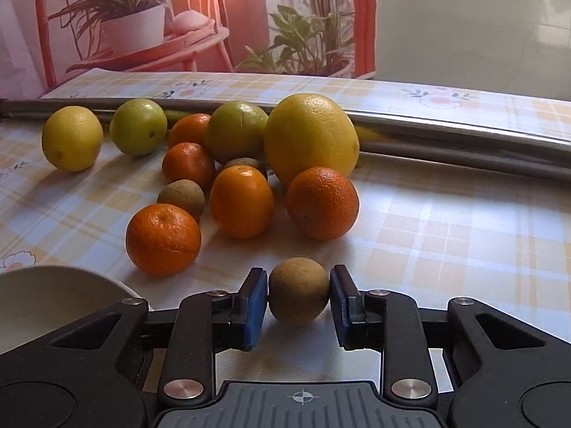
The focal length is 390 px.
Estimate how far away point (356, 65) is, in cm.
112.9
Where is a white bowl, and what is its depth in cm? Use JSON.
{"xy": [3, 312], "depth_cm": 15.7}
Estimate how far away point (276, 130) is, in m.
0.223
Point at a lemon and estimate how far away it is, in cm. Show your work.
Location: (309, 132)
Edge pixels: (264, 143), (354, 129)
Span in pixels = √((354 − 264)² + (143 − 129)²) = 91 px
Physical span ≈ 5.4 cm
Depth = focal length × physical span / span in pixels = 390 × 5.4 / 91 = 23.1 cm
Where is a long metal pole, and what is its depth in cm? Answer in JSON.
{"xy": [516, 153], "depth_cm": 21.5}
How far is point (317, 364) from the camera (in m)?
0.146
